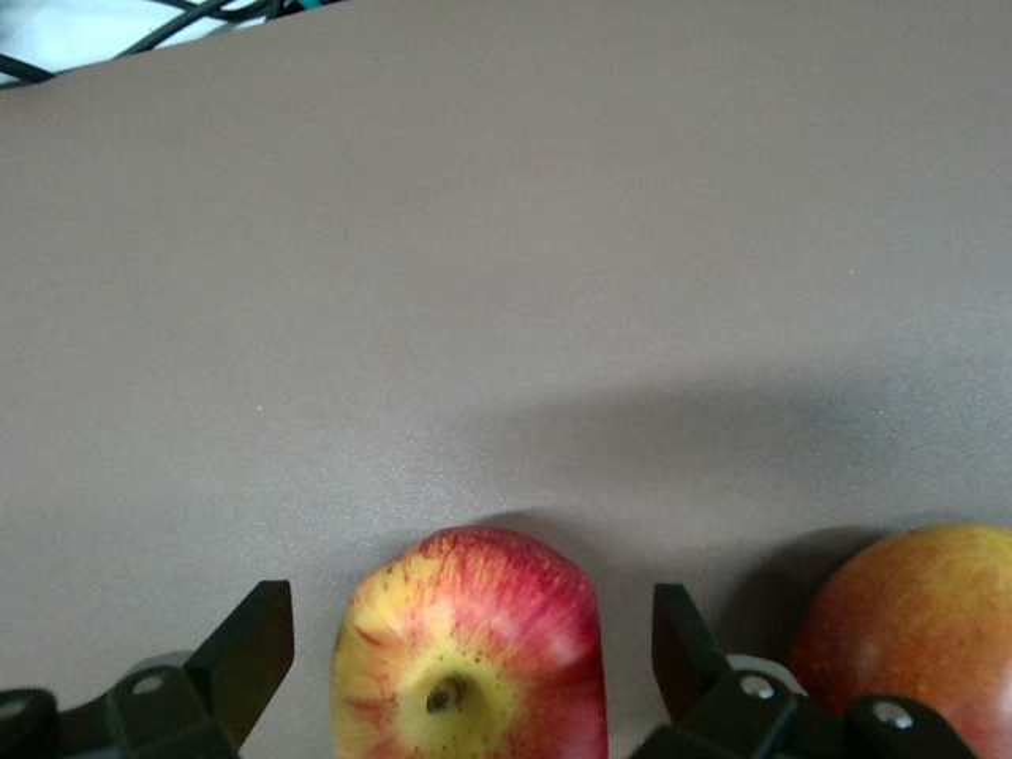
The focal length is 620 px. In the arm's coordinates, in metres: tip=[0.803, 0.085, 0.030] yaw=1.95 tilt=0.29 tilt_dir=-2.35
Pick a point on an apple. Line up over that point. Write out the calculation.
Apple: at (470, 649)
Where the gripper would land: (472, 618)
Gap right in the picture: about 0.005 m
Gap up in the picture: about -0.001 m
Picture right, in the arm's axes = (cos(yaw), sin(yaw)) = (cos(1.95), sin(1.95)) = (-0.370, 0.929)
Picture up, in the arm's axes = (-sin(yaw), cos(yaw)) = (-0.929, -0.370)
Move = gap right * picture right + gap up * picture up = 0.005 * (-0.370, 0.929) + (-0.001) * (-0.929, -0.370) = (-0.001, 0.005) m
Target = tip + move = (0.803, 0.085) + (-0.001, 0.005) = (0.802, 0.090) m
Length of the move = sqrt((-0.001)^2 + 0.005^2) = 0.005 m
Lined up to begin with (within 0.02 m)? 0.005 < 0.02, so yes
